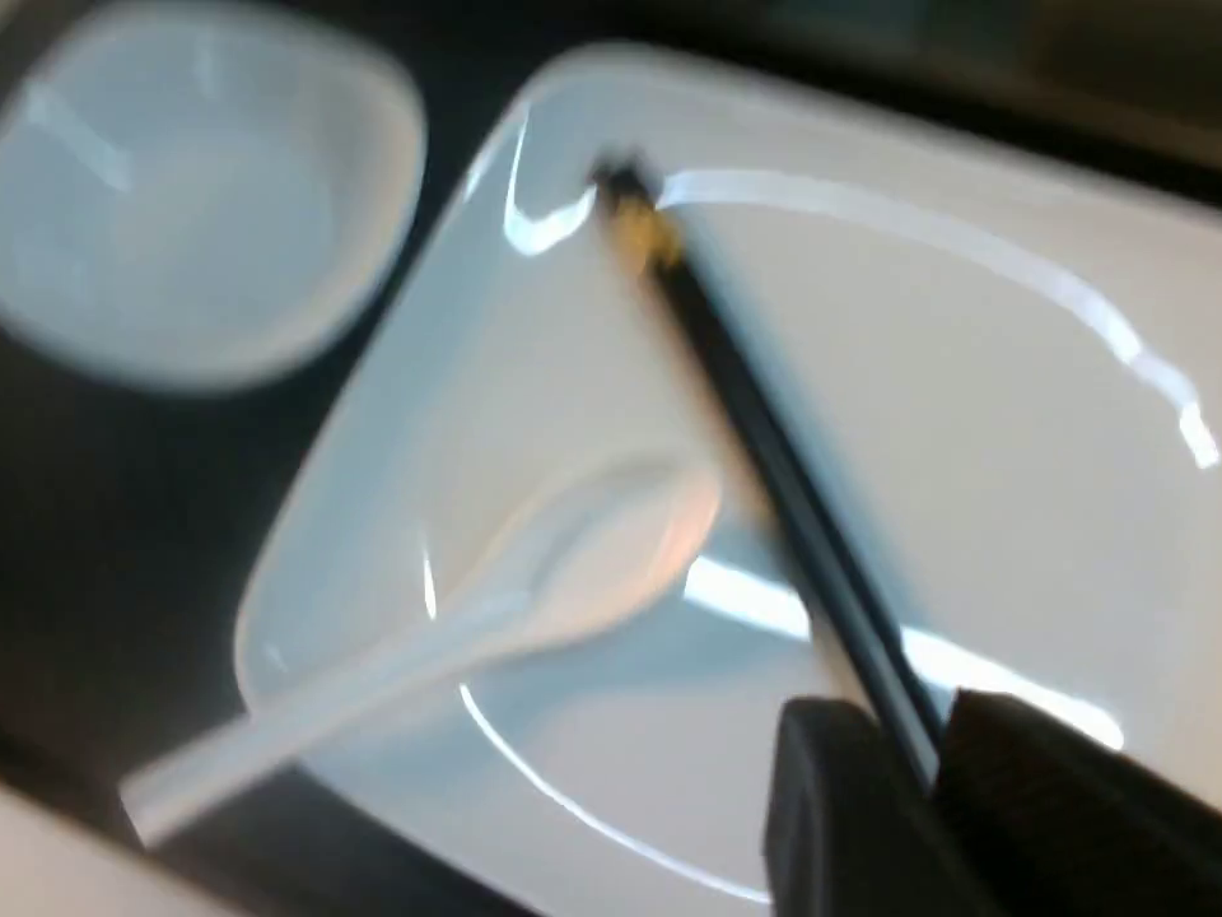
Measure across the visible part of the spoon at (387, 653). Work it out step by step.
Real size: about 17.6 cm
Opposite edges: (123, 780), (719, 495)
Size in pixels = sqrt((719 - 123)^2 + (780 - 495)^2) = 661 px
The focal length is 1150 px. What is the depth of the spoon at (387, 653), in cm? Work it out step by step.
Distance = focal length * real size / size in pixels = 1150 * 17.6 / 661 = 30.6 cm
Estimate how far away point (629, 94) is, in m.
0.341
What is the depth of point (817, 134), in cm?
33.3
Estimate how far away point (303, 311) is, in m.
0.331
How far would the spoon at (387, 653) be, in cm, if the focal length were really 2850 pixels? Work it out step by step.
Distance = focal length * real size / size in pixels = 2850 * 17.6 / 661 = 75.9 cm
